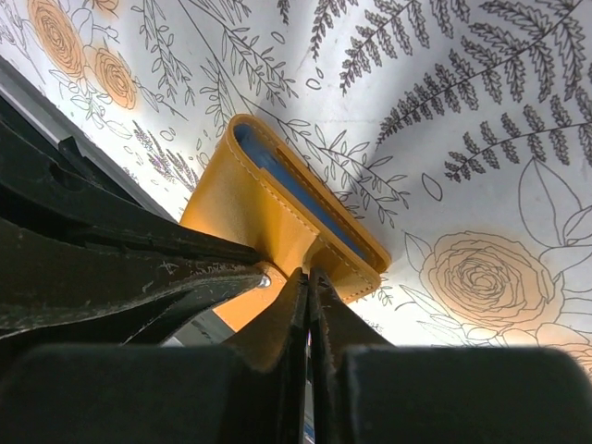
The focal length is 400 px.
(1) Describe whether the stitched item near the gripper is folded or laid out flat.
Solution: It is folded over on itself.
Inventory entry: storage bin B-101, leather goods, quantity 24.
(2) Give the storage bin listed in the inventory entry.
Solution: B-101
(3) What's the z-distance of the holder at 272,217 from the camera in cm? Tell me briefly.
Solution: It's 14.4 cm away.
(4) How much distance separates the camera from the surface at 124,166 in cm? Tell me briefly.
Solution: The camera is 22.7 cm from the surface at 124,166.
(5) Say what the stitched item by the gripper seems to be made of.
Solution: It seems to be made of leather or a leather-like material.
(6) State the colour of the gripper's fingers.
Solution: The gripper's fingers are black.
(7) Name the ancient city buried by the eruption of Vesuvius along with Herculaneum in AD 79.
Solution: Pompeii
